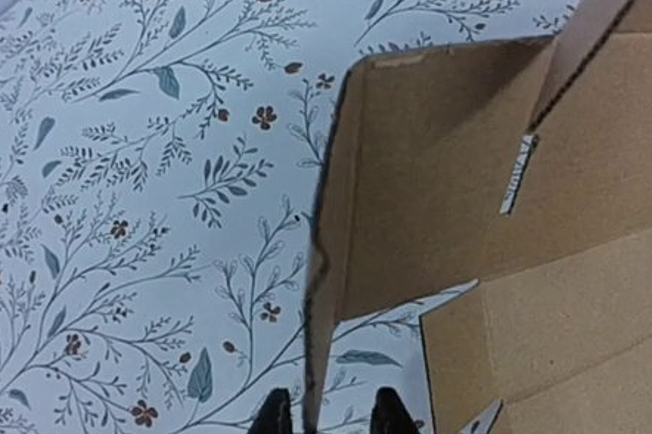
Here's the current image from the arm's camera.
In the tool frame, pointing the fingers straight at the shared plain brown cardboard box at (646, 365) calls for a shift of 14.5 cm to the right and 8.1 cm down.
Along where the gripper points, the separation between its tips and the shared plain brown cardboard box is 6.7 cm.
